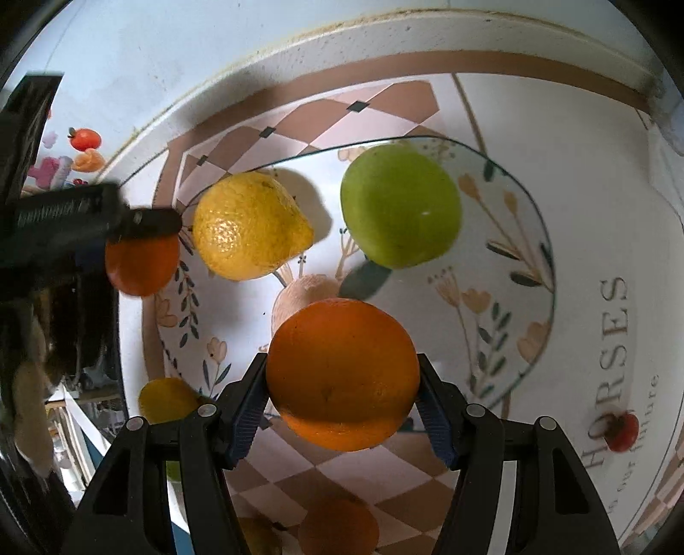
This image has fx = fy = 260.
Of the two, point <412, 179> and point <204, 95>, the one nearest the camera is point <412, 179>.
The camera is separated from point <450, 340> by 5.2 in.
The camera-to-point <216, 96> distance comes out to 7.8 in.
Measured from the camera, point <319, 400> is 3.3 in away.
